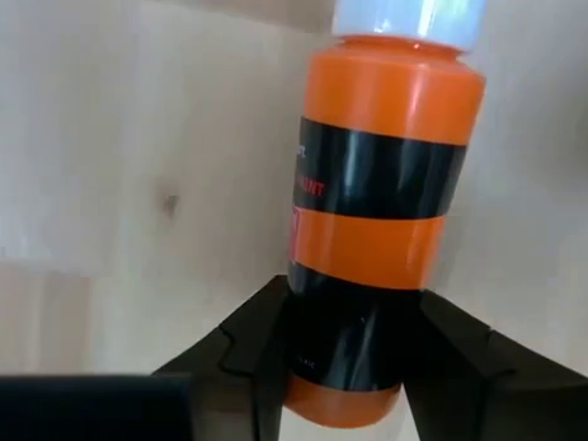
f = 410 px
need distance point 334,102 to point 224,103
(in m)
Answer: 0.045 metres
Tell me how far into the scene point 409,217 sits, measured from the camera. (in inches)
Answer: 2.9 inches
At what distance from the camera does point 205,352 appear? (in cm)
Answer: 6.6 centimetres
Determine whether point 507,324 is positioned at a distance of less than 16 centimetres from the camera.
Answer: yep
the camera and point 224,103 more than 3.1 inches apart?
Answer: yep
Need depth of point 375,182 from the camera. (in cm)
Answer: 7.1 centimetres
